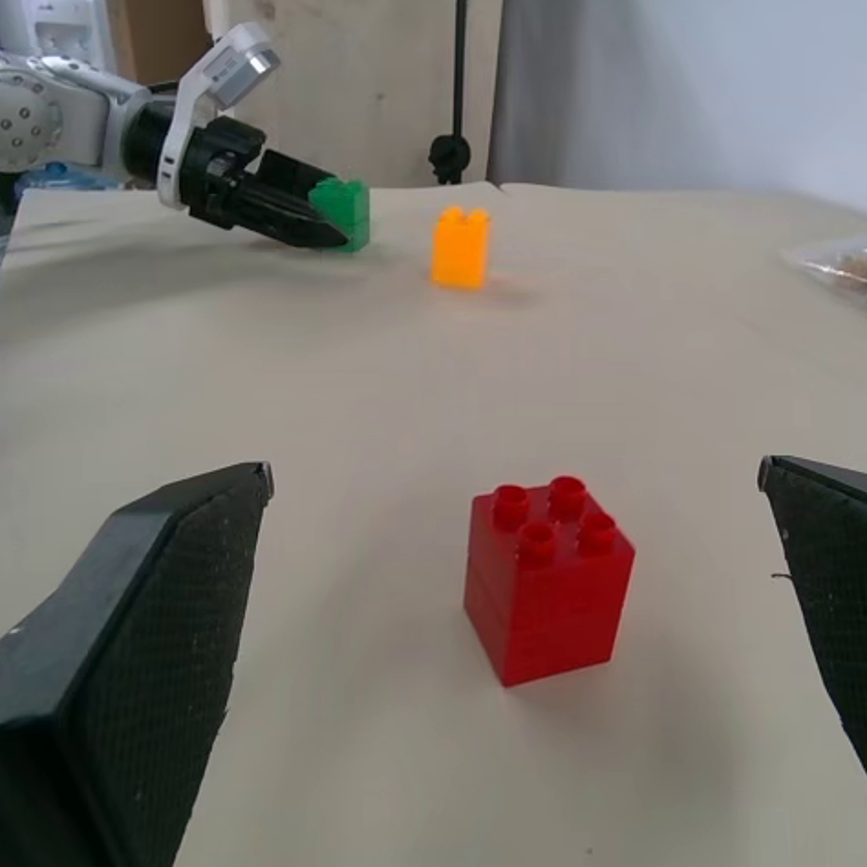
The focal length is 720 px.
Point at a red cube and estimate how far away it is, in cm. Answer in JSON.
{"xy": [549, 577], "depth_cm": 16.7}
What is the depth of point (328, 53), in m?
1.055
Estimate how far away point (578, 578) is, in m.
0.171
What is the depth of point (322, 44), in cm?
104.6
